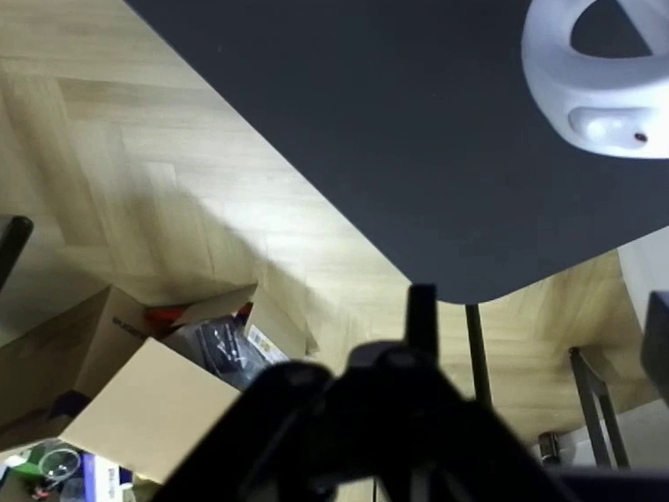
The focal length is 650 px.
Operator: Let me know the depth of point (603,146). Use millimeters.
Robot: 241
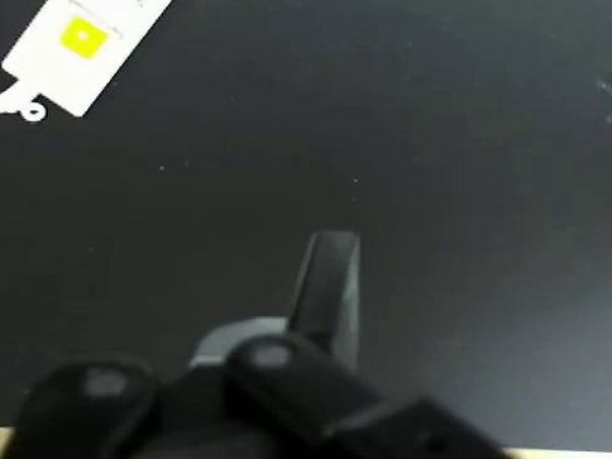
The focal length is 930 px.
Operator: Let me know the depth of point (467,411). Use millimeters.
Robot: 686
